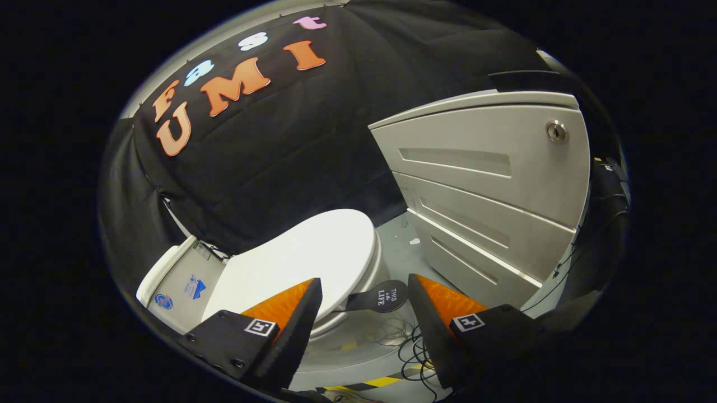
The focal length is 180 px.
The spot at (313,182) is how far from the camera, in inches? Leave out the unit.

42.9

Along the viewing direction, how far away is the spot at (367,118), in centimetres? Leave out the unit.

91.6

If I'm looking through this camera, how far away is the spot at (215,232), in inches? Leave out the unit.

39.8

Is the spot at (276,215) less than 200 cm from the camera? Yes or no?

yes

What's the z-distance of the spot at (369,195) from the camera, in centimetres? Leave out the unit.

127.2

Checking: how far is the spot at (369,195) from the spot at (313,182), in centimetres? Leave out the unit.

40.5

